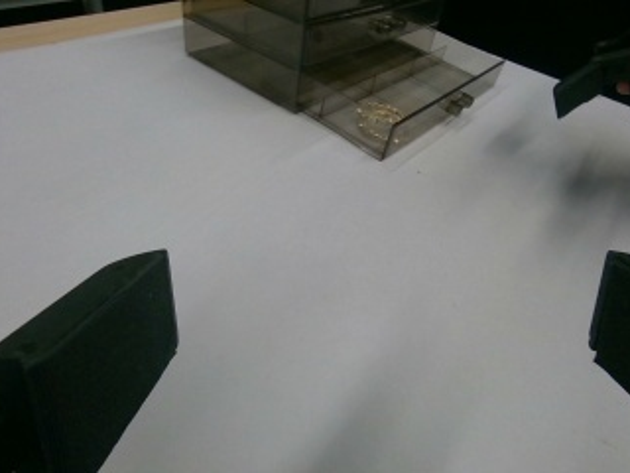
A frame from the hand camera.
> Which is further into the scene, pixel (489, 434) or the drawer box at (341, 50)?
The drawer box at (341, 50).
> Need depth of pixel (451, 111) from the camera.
About 363 mm.
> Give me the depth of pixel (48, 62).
About 344 mm.
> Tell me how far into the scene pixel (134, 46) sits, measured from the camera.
About 387 mm.
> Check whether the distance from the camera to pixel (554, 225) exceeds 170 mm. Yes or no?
Yes.
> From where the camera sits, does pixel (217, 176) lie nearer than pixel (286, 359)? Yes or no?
No.
